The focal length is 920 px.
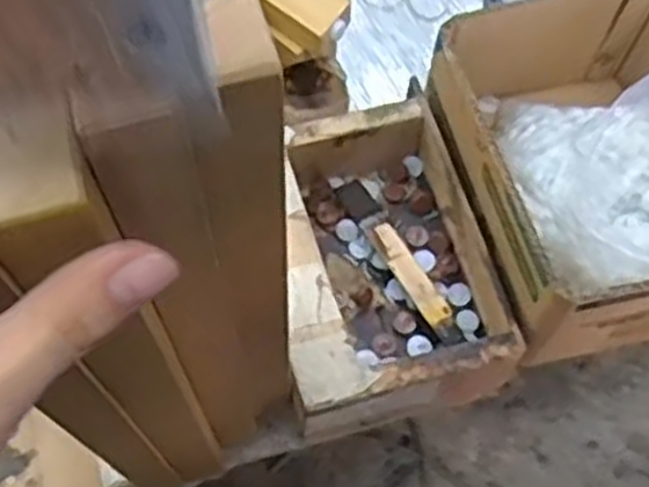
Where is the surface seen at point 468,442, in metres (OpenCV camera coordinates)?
(0.233, 0.322, 1.500)

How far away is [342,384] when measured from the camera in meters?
0.598

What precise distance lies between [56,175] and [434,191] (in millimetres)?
555

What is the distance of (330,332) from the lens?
2.053ft

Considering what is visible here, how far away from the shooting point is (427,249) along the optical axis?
0.726 meters

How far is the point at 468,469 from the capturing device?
1.484 metres

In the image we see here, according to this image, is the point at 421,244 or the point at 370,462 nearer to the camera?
the point at 421,244

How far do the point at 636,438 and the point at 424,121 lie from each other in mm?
1021

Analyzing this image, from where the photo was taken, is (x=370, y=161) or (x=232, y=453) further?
(x=370, y=161)

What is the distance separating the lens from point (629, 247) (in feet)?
2.082

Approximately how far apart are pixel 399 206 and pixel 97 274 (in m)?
0.553

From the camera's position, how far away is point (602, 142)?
0.693 m

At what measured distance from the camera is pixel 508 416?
1509 millimetres

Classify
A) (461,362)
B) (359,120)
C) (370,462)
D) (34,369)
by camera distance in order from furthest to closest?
(370,462)
(359,120)
(461,362)
(34,369)

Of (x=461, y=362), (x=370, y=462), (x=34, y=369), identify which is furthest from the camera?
(x=370, y=462)

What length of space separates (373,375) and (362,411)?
0.052m

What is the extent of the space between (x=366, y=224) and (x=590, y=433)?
97.3cm

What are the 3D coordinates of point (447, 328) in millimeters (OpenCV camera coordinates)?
(90, 63, 679)

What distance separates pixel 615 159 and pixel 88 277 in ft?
1.868

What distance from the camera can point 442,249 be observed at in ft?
2.370

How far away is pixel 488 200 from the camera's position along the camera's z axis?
0.664m

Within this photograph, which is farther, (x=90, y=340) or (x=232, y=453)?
(x=232, y=453)

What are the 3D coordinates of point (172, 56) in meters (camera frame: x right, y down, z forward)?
(-0.029, -0.035, 0.173)
